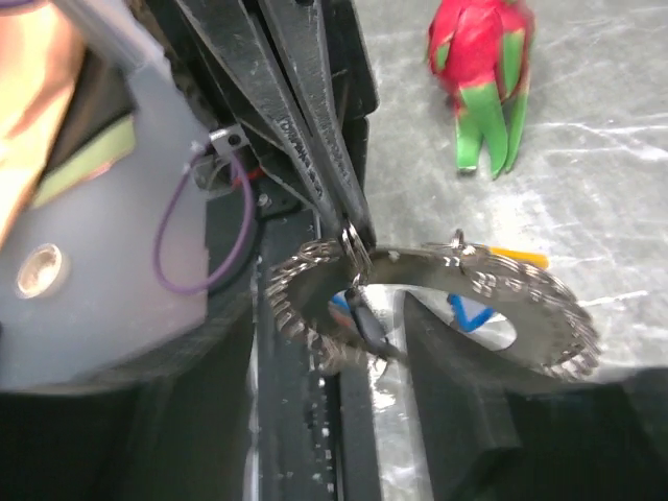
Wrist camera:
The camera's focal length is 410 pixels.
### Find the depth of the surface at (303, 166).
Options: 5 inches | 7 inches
5 inches

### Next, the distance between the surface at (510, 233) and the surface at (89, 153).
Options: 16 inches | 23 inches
23 inches

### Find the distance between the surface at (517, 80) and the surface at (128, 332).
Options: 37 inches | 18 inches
18 inches

